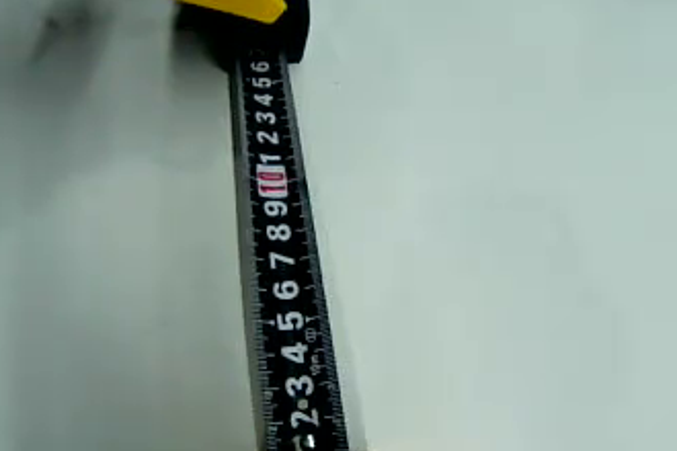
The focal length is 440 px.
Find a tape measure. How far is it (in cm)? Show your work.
Position in the image: (290, 339)
Edges: (243, 278), (318, 267)
Span in the image = √((318 − 243)² + (278 − 267)²) = 76 px
Physical span ≈ 2.3 cm
Distance = focal length × physical span ÷ span in the image = 440 × 2.3 ÷ 76 = 13.3 cm
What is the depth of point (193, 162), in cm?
16.6
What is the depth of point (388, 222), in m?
0.154
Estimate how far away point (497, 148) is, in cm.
16.6
